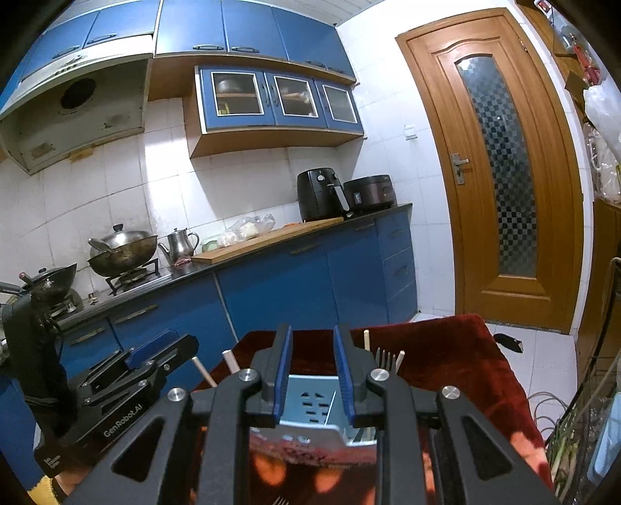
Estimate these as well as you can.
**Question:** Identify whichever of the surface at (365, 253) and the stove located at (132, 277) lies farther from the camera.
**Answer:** the surface at (365, 253)

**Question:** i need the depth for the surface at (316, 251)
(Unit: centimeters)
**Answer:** 96.3 cm

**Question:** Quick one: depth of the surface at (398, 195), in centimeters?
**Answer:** 143.8 cm

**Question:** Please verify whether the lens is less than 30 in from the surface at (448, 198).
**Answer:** nope

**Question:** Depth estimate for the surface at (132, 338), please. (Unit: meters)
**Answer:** 0.541 m

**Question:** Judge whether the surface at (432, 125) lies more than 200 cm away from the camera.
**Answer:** nope

